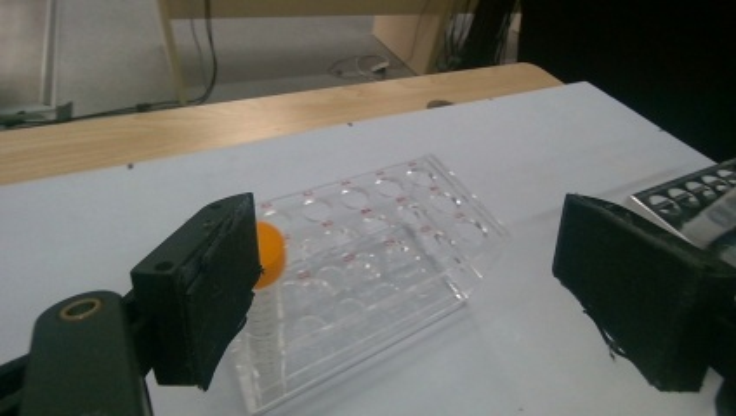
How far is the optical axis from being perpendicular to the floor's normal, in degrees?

46

